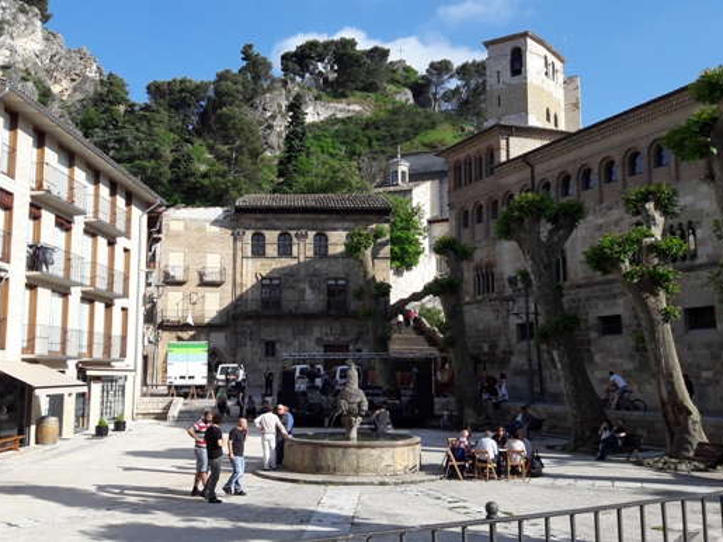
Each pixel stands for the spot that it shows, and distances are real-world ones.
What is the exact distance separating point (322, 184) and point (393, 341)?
75.7 feet

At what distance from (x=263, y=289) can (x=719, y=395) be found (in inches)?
1068

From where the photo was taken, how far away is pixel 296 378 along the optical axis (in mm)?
31643

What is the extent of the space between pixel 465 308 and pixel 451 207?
5.83 m

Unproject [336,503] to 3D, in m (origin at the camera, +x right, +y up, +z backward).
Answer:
(-0.47, -4.28, -13.03)

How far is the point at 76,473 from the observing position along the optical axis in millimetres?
16434

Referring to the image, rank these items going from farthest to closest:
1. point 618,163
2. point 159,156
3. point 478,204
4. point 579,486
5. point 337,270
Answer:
point 159,156 → point 337,270 → point 478,204 → point 618,163 → point 579,486

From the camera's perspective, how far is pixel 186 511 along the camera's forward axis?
40.5 ft

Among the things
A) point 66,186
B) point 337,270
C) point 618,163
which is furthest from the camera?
point 337,270

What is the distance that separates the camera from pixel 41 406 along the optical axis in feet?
74.7

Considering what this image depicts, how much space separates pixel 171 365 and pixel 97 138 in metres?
38.5

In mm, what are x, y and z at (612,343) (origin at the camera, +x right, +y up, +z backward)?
(9999, -2888, -29002)

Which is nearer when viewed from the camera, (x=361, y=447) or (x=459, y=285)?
(x=361, y=447)

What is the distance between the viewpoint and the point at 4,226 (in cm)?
2082

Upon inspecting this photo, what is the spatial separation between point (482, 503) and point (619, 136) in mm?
20083

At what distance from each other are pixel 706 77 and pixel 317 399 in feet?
58.8

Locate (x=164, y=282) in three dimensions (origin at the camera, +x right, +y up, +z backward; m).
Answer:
(-12.25, -0.75, -43.44)

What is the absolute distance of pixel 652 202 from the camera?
19569 millimetres

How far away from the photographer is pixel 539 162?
3355 cm

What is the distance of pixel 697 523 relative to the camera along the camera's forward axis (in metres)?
11.2

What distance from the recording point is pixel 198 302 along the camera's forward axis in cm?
4349

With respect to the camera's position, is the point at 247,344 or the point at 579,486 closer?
the point at 579,486

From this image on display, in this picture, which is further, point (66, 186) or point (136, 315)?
point (136, 315)
